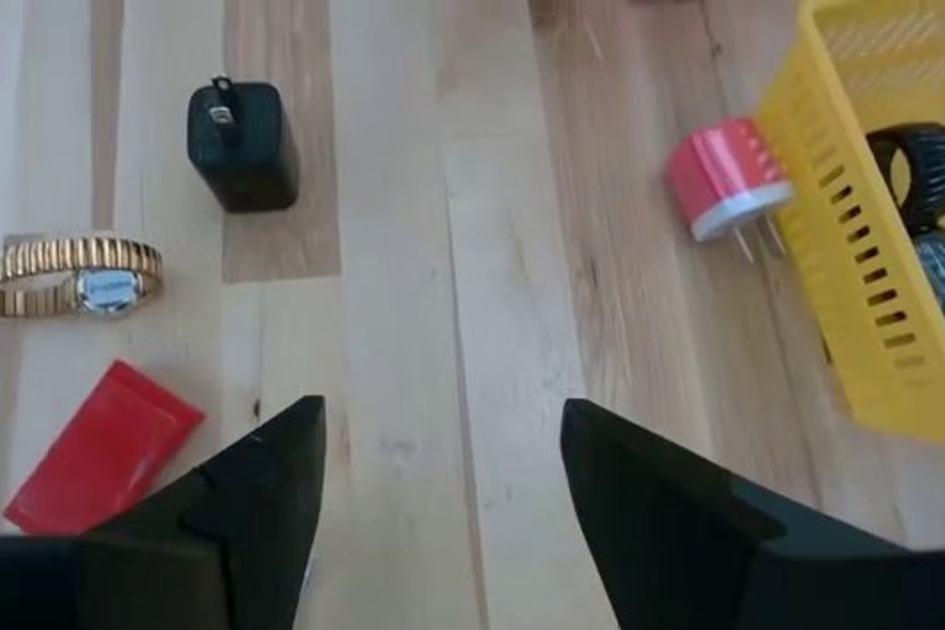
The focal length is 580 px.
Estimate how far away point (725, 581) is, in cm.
6.2
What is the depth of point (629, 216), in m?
0.230
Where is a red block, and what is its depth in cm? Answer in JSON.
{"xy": [105, 451], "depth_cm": 19.4}
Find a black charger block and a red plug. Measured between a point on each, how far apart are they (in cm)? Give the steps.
Black charger block: at (239, 146), depth ≈ 19.6 cm
Red plug: at (728, 178), depth ≈ 20.3 cm
Offset across the image ≈ 17.0 cm
Depth offset = 20.3 - 19.6 = 0.7 cm
Straight-line distance = √(offset across the image² + depth offset²) = √(17.0² + 0.7²) = 17.0 cm
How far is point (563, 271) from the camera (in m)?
0.225
